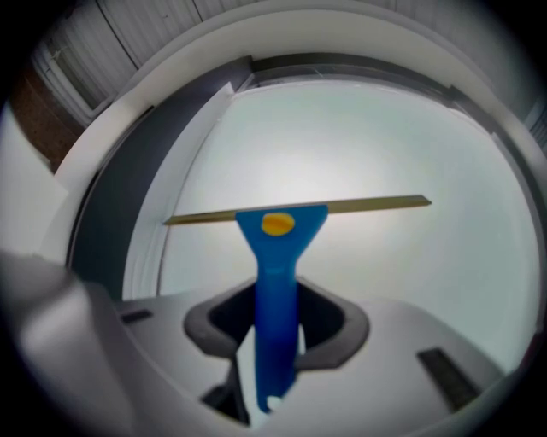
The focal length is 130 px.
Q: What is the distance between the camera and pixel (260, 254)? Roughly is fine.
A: 100 mm
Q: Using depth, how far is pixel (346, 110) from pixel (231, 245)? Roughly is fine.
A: 405 mm
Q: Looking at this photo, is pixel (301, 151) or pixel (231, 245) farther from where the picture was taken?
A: pixel (301, 151)
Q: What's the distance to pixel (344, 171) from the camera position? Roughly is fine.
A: 165 mm
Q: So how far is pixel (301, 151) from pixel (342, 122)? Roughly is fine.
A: 145 mm
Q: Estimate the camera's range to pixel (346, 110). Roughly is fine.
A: 253 mm
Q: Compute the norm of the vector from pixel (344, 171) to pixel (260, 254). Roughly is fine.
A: 158 mm
